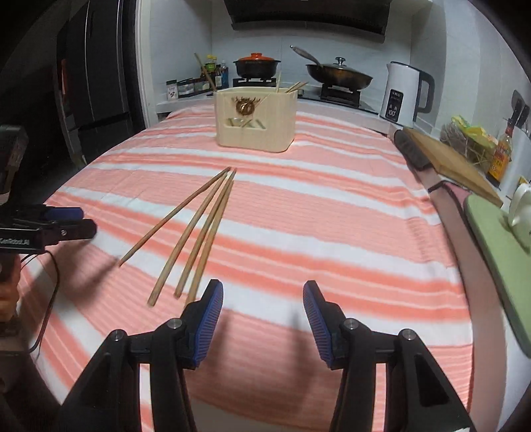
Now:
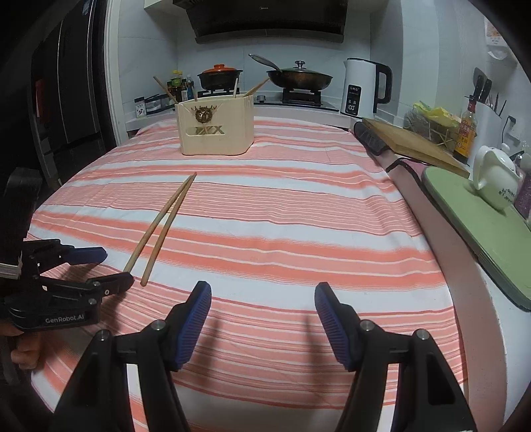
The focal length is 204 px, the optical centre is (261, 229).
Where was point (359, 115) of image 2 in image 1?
[399, 122]
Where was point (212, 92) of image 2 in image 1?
[248, 80]
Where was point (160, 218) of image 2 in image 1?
[196, 219]
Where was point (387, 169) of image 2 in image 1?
[429, 190]
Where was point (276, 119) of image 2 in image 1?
[315, 116]
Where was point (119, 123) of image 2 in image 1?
[150, 105]
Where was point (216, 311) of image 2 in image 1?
[254, 333]
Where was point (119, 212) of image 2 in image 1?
[148, 205]
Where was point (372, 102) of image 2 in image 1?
[413, 110]
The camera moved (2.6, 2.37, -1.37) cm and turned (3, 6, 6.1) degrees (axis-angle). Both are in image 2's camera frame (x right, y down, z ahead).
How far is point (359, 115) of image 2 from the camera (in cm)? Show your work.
In image 1: (399, 122)
Lens distortion: too large to triangulate
Estimated depth ≈ 59.5 cm
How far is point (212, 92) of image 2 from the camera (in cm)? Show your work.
In image 1: (248, 80)
Lens distortion: too large to triangulate
Estimated depth ≈ 87.4 cm
